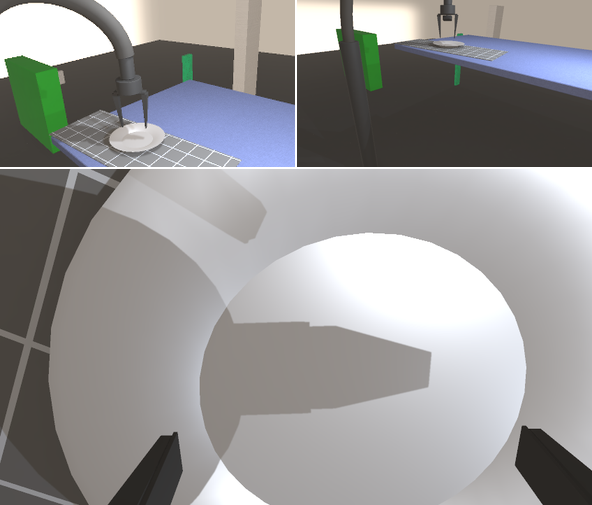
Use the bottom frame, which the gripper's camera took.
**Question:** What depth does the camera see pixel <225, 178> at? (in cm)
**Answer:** 10.7 centimeters

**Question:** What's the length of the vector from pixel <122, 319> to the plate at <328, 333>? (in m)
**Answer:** 0.056 meters

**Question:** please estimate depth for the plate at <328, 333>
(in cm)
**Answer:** 13.1 centimeters

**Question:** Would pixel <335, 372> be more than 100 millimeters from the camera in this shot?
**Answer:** yes

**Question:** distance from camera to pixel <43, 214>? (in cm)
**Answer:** 12.1 centimeters

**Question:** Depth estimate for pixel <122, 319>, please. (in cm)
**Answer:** 11.9 centimeters

